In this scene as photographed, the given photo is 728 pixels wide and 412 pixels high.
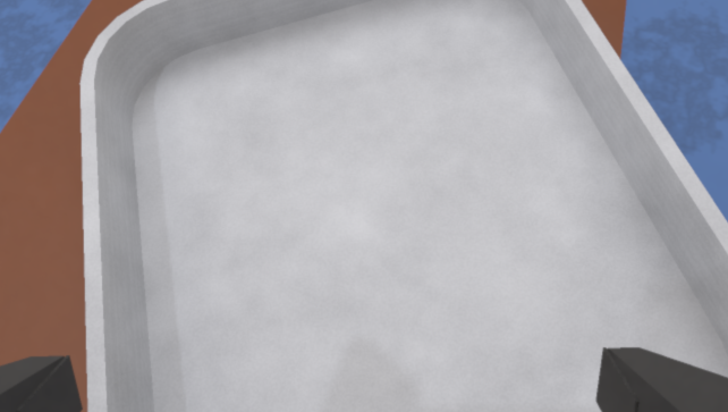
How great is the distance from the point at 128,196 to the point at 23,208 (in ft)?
0.18

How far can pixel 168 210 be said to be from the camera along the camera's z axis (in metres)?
0.25

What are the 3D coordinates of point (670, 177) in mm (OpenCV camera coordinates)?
(106, -10, 189)

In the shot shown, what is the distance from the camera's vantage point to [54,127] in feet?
0.93

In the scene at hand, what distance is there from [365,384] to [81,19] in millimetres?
253

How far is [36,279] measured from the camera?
0.795 feet

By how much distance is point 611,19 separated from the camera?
266 mm

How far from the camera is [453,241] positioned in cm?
22.0

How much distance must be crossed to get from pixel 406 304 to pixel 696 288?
0.10 metres

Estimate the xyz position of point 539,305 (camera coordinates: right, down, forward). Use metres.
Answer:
(0.064, 0.036, 0.202)

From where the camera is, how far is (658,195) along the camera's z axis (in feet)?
0.66

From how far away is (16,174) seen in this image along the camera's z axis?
0.891 ft

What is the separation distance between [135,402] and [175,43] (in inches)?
6.68

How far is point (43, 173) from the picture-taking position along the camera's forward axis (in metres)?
0.27
